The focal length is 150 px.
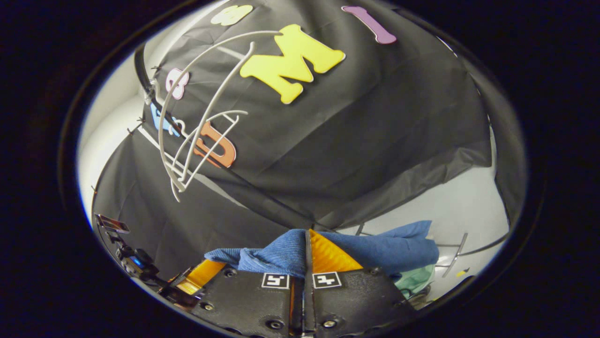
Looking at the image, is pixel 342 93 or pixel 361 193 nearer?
pixel 342 93

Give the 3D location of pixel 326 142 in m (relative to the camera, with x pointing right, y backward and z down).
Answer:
(0.115, -0.670, -0.161)

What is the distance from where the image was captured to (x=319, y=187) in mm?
880

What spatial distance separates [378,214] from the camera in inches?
39.63

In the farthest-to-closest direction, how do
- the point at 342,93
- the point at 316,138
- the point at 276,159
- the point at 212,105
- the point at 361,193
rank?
the point at 361,193
the point at 276,159
the point at 316,138
the point at 342,93
the point at 212,105

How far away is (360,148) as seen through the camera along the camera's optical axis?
0.684m

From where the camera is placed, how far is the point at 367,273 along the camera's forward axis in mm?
62

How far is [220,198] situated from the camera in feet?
2.649

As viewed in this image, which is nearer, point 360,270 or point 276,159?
point 360,270

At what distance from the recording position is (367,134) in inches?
24.82

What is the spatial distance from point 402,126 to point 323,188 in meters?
0.598

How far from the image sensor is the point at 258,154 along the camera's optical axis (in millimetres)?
748

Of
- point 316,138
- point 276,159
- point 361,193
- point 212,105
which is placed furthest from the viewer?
point 361,193

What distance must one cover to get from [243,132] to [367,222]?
111.9 cm

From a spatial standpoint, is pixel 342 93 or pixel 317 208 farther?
pixel 317 208

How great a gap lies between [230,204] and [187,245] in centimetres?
59.8

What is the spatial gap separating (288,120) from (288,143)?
5.17 inches

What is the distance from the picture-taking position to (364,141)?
654mm

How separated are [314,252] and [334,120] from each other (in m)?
0.596

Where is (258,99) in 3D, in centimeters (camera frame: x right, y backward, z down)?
(-17.6, -54.1, -34.9)

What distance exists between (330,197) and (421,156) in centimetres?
68.0

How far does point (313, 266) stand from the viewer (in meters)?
0.082

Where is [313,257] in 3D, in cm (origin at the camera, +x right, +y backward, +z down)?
(0.9, -9.4, 7.0)
